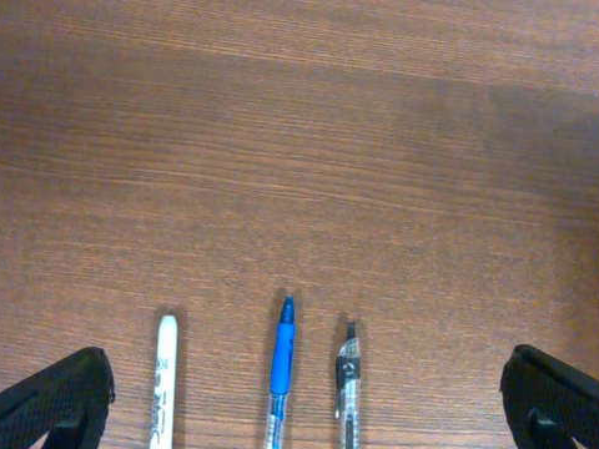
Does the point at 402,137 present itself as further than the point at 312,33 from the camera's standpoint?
No

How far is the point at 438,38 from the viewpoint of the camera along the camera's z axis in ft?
1.004

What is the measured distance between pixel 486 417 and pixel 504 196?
14.5cm

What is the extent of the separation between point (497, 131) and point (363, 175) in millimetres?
105

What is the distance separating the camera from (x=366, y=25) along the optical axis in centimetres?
30.9

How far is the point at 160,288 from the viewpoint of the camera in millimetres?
262

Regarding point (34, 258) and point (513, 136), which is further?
point (513, 136)

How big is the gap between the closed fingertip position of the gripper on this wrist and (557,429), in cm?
5.2

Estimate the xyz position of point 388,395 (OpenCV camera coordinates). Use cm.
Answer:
(5.5, 10.5, 24.6)

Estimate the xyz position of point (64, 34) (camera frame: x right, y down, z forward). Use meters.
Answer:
(-0.175, -0.142, 0.307)

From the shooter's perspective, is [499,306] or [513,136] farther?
[513,136]

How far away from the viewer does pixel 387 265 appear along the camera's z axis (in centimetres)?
26.5

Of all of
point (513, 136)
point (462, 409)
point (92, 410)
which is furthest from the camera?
point (513, 136)

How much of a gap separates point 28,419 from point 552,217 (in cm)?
30.2

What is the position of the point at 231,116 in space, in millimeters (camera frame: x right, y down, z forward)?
(-48, -77, 290)

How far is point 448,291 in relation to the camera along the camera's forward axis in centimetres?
26.0

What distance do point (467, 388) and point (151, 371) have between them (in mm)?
195

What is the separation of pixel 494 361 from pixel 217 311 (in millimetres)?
178

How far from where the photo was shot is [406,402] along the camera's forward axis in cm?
24.5

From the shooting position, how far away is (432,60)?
301mm

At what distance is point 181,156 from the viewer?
283 mm

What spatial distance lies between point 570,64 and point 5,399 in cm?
37.8

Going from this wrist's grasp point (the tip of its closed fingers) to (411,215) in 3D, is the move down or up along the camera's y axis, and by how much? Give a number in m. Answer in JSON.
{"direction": "up", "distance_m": 0.040}

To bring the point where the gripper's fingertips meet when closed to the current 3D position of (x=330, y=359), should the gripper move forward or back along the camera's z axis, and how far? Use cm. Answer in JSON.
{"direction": "forward", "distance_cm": 15.6}

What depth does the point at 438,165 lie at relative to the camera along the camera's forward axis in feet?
0.922

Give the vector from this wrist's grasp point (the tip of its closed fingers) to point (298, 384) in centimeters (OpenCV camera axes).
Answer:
(-0.3, 6.4, 15.2)

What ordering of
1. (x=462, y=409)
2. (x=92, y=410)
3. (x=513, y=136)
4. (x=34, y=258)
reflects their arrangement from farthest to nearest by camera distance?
(x=513, y=136) → (x=34, y=258) → (x=462, y=409) → (x=92, y=410)
